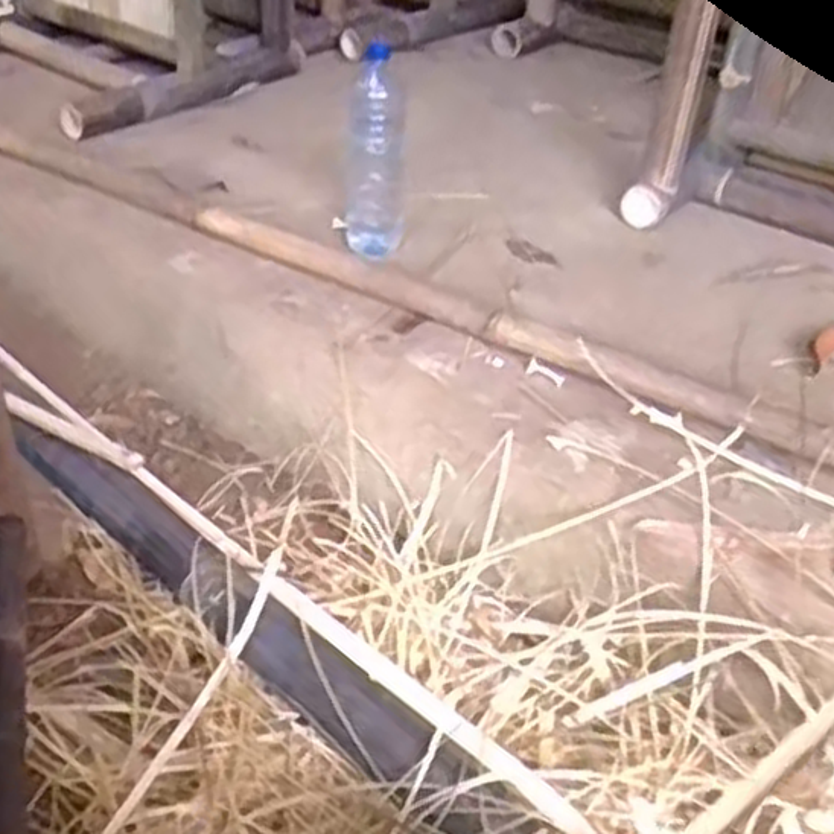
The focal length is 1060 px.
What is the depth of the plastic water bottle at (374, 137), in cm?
161.8
